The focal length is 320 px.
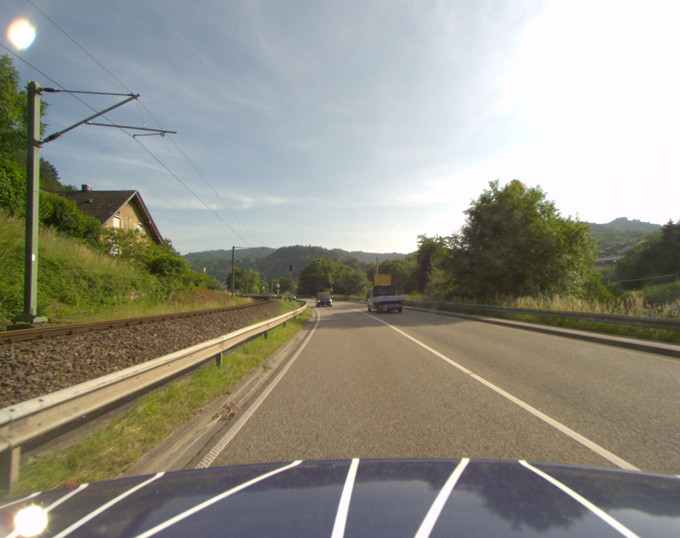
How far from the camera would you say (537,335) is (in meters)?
10.8

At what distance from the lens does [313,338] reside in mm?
12620

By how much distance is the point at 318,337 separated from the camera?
12882mm

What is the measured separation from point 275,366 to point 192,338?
2.98m

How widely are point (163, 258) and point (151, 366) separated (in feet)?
84.0

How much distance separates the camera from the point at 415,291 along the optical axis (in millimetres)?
45832

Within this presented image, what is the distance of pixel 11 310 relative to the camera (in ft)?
39.1

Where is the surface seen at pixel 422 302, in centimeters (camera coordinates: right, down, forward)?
(802, 327, 3070)

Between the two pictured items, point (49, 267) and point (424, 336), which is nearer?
point (424, 336)

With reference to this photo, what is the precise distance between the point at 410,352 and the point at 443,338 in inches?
119

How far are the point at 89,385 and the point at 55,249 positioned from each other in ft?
61.7

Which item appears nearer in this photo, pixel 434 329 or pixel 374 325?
pixel 434 329

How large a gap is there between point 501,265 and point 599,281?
1698 cm

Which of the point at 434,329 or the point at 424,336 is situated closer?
the point at 424,336

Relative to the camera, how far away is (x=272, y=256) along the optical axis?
45.8m

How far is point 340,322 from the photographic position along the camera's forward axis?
1906 cm

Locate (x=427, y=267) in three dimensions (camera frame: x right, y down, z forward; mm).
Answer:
(11832, -101, 43024)

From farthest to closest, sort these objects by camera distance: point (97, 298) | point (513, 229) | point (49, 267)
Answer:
point (513, 229)
point (97, 298)
point (49, 267)

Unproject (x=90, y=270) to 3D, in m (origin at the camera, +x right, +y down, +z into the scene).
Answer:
(-14.06, 0.15, 19.29)

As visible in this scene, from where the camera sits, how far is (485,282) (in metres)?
23.2

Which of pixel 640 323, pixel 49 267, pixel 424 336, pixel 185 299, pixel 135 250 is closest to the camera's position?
pixel 640 323

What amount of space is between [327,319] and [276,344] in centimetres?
1157

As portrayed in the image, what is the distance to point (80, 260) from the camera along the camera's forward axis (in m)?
19.9
